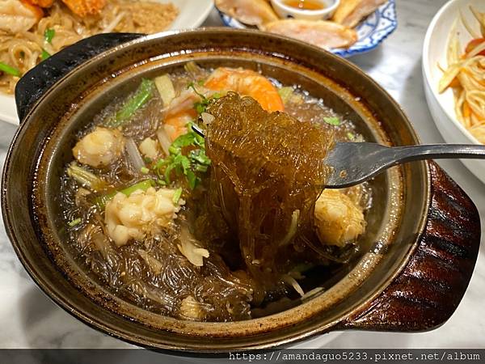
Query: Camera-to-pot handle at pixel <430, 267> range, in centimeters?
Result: 28.6
